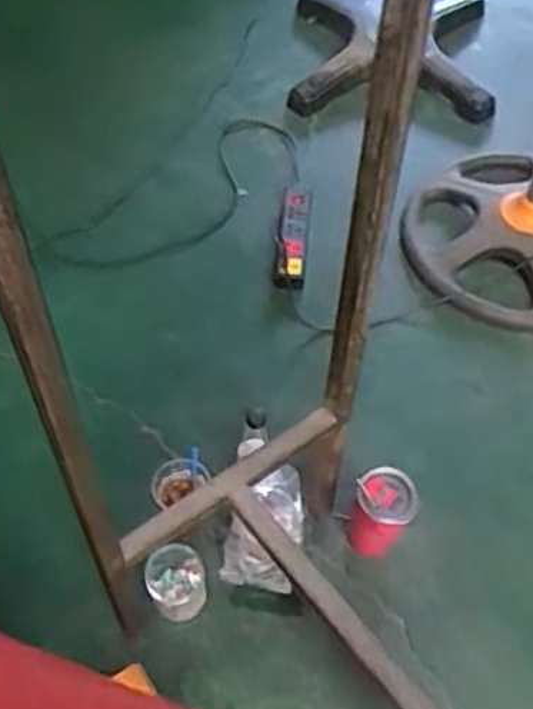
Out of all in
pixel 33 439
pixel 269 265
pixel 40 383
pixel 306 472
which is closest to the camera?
pixel 40 383

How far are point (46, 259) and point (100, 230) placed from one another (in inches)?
6.10

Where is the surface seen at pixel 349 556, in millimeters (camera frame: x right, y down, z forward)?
(136, 335, 1409)

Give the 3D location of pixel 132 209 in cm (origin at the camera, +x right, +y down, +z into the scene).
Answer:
(-28.8, -31.1, 179.0)

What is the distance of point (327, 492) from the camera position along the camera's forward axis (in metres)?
1.336

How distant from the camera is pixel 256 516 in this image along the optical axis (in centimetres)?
108.3

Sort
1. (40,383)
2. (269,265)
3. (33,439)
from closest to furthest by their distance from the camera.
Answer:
(40,383) → (33,439) → (269,265)

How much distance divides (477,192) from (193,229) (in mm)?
612

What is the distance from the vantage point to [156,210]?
69.94 inches

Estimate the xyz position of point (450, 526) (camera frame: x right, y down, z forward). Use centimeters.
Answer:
(30.3, 28.4, 141.5)

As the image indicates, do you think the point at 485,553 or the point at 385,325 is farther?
the point at 385,325

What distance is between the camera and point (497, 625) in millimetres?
1341

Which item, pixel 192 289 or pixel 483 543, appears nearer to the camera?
pixel 483 543

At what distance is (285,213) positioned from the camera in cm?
178.0

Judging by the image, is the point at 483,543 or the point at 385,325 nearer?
the point at 483,543

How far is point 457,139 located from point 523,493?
934 mm

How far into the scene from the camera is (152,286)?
64.36 inches

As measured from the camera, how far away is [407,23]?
2.248ft

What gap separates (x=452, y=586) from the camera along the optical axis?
4.514ft

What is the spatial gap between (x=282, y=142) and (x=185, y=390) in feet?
2.213

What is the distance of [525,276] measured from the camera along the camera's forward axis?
1733mm

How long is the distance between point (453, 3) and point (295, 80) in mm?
549

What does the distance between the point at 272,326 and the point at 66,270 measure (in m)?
0.413
